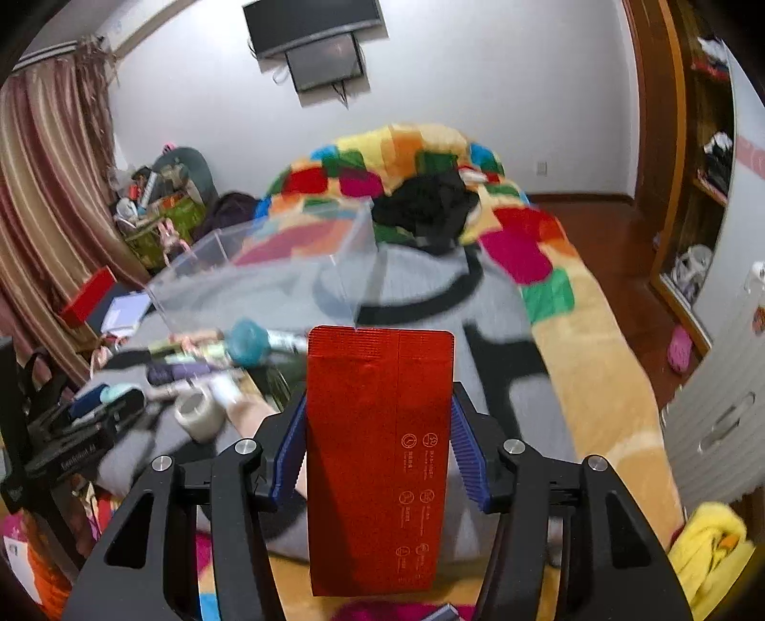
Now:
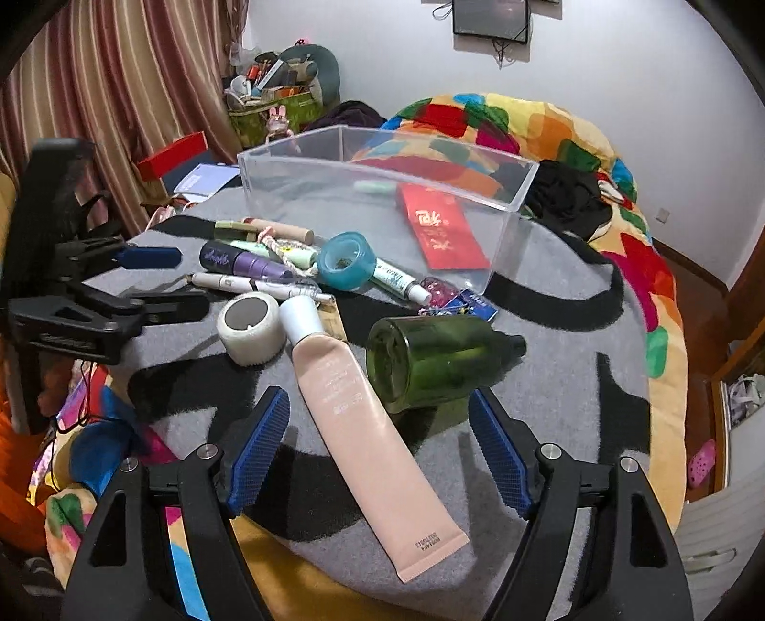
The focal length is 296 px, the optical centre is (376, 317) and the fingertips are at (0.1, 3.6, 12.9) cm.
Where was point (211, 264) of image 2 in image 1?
[157, 381]
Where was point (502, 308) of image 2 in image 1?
[372, 327]
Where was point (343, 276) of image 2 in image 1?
[248, 355]
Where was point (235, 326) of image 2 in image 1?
[188, 415]
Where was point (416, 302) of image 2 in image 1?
[303, 353]
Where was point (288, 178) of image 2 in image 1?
[189, 293]
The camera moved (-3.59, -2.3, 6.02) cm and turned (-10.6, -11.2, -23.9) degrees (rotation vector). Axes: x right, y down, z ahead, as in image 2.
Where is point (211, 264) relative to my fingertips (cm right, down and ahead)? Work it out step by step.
Match in image 1: (157, 381)
Lens distortion: too large to triangulate
Depth by eye: about 20.3 cm
Right of the camera: about -12.9 cm
Down from the camera: about -4.1 cm
From the fingertips = (right, down, depth) - fingertips = (-12.9, -4.1, 20.3) - (0.1, 3.6, 12.9) = (-13.0, -7.7, 7.4) cm
Would the fingertips close on that exact spot? no
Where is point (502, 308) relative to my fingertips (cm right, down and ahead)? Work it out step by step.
Match in image 1: (372, 327)
Lens distortion: too large to triangulate
Depth by eye: about 19.4 cm
Right of the camera: about 8.9 cm
Down from the camera: about -0.6 cm
From the fingertips = (right, down, depth) - fingertips = (8.9, -0.6, 19.4) - (0.1, 3.6, 12.9) = (8.8, -4.2, 6.5) cm
Would the fingertips close on that exact spot? no
